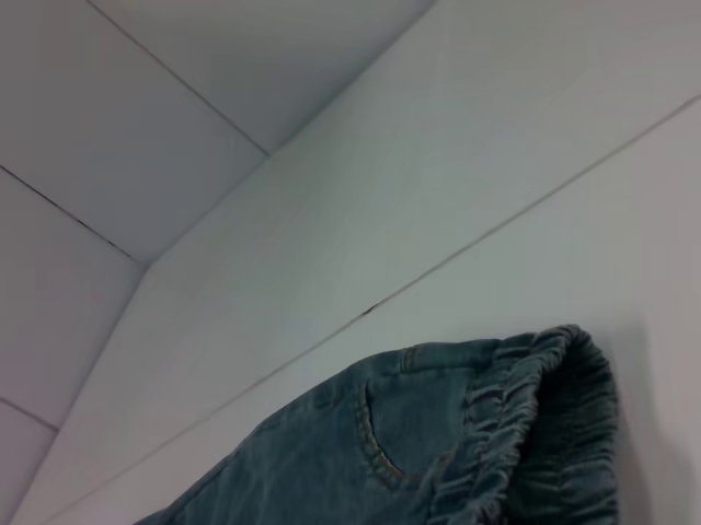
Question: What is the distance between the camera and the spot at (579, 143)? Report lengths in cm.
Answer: 42.7 cm

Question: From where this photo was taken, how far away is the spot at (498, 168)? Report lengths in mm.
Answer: 488 mm

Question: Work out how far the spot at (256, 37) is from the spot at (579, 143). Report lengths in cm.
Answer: 64.0 cm

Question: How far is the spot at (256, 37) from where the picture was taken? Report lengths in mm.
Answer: 946 mm

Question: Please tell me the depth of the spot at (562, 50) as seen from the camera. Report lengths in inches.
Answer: 20.9 in

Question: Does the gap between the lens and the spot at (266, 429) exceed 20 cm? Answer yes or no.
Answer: Yes

